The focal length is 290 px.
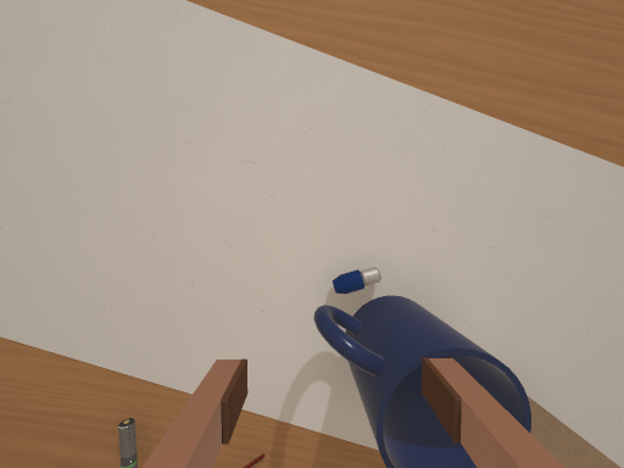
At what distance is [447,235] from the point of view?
22.1cm

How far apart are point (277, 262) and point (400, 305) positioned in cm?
9.3

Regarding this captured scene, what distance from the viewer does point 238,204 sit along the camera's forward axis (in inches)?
8.37

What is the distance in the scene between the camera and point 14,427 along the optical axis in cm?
21.3

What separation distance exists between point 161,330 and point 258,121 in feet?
0.563

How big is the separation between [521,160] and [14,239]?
1.248 ft

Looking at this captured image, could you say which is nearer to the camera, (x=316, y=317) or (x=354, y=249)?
(x=316, y=317)

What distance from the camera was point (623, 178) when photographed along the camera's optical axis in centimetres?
22.5

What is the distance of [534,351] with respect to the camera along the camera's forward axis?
0.229m

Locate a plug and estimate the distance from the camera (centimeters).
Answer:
[356,280], 20.4 centimeters

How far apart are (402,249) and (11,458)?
33.3 cm

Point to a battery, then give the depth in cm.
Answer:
[128, 444], 20.8 cm

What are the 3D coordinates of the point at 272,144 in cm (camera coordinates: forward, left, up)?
(21.2, 2.9, 6.6)

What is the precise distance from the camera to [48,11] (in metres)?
0.201

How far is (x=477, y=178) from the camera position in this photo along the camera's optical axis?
0.220 meters

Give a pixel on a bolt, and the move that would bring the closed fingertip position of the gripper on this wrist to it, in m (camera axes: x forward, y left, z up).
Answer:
(255, 461), offset (0.107, 0.052, -0.118)

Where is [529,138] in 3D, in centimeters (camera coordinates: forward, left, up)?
(22.0, -16.7, 7.3)

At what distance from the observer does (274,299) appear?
0.712 ft

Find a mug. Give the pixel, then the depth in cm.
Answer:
(400, 355), 13.9 cm

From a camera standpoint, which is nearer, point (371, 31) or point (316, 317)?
point (316, 317)

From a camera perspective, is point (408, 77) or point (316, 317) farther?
point (408, 77)
